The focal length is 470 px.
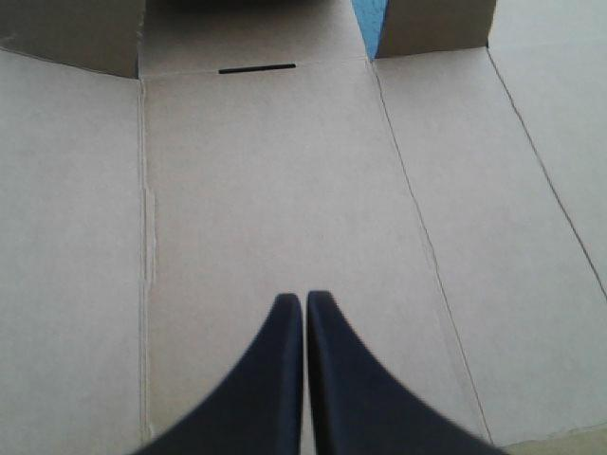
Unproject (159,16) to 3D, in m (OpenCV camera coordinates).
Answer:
(-0.116, -0.156, 0.391)

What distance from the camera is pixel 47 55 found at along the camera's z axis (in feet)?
1.131

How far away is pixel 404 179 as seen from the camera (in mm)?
329

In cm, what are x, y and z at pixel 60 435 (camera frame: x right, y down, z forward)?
(-12.4, 12.0, 24.5)

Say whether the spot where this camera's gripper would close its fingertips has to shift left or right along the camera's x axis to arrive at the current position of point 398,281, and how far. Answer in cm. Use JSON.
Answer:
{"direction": "right", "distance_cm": 6.1}

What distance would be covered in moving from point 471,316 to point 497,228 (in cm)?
6.4

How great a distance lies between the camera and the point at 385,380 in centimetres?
7.7

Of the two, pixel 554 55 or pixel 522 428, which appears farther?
pixel 554 55

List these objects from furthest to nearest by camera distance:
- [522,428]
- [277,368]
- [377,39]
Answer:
[377,39] > [522,428] > [277,368]

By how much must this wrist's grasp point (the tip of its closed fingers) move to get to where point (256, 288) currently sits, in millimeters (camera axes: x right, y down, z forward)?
(-28, 21, 170)

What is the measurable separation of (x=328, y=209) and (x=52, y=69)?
0.749ft

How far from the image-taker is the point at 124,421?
25.0cm

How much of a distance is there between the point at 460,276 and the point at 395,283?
4.2 cm

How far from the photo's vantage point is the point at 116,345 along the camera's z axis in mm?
267

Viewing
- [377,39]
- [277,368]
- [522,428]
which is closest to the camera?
[277,368]

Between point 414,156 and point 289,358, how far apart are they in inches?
10.80

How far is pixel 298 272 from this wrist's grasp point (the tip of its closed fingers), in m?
0.177

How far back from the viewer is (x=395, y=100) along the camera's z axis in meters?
0.361

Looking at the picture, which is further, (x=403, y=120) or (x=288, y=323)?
(x=403, y=120)

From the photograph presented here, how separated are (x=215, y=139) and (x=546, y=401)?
0.265m

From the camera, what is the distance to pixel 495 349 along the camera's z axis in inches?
11.06

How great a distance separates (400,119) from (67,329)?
0.857 ft

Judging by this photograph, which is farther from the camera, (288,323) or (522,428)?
(522,428)

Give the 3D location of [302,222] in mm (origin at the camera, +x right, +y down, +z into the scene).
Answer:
(2, 12, 312)

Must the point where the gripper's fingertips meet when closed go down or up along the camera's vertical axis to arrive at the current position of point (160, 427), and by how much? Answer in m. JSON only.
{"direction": "down", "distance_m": 0.087}

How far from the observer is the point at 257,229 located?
308mm

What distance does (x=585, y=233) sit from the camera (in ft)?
1.034
